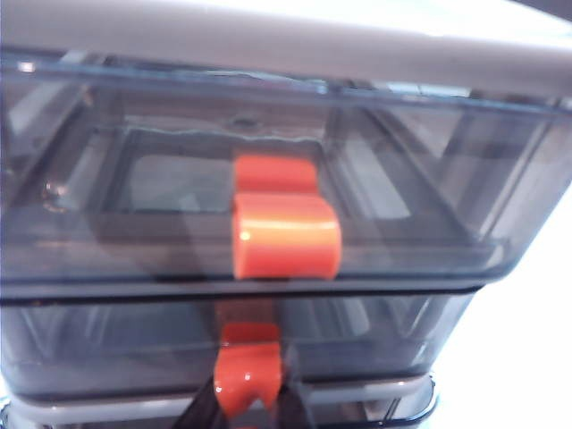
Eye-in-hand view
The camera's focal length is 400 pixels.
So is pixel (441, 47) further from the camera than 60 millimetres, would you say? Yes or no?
yes

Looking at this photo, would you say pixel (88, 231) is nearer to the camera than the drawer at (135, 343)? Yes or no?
yes

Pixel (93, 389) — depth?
about 11.9 centimetres

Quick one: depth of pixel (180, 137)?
about 8.2 centimetres

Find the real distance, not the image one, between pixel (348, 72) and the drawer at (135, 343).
about 8.9 centimetres

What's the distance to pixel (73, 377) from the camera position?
about 11.5 centimetres

